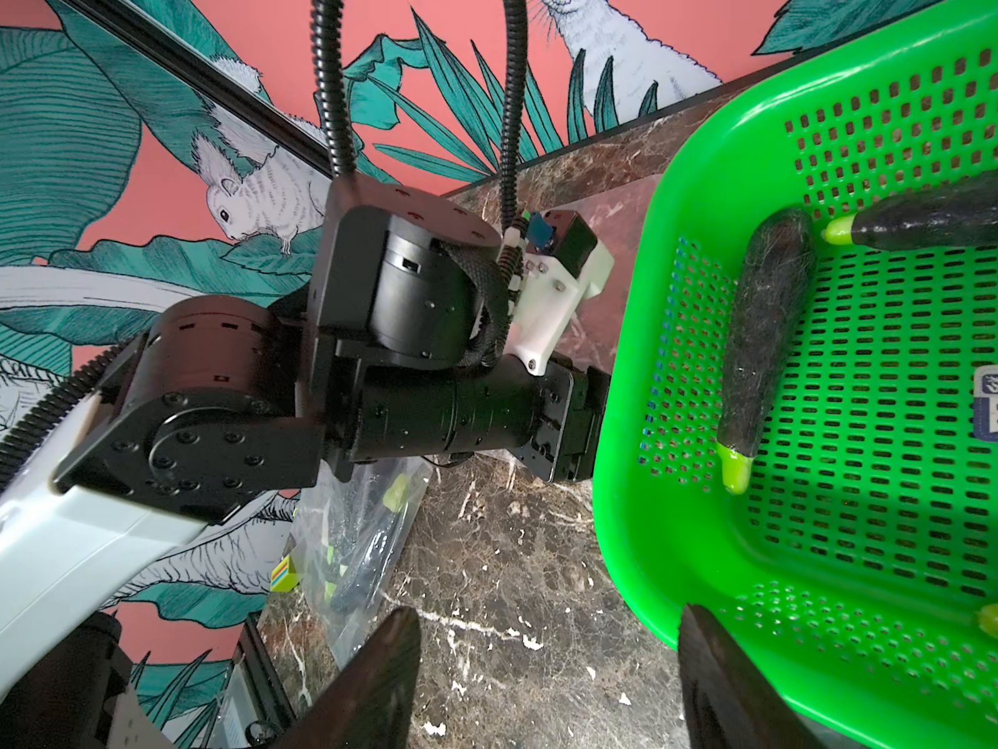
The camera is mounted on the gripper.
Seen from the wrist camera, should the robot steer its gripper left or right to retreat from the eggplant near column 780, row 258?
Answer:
Left
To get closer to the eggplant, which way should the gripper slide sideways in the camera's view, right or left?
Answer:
Right
